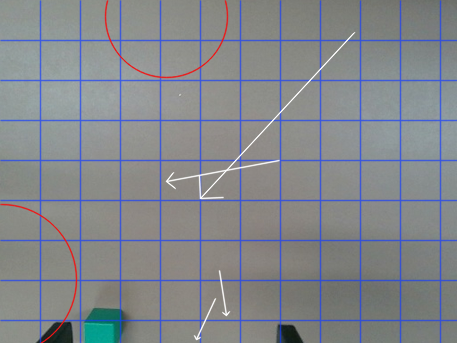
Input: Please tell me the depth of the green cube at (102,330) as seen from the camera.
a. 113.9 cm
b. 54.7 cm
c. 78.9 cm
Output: b.
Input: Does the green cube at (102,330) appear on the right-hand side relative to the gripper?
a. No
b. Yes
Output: a.
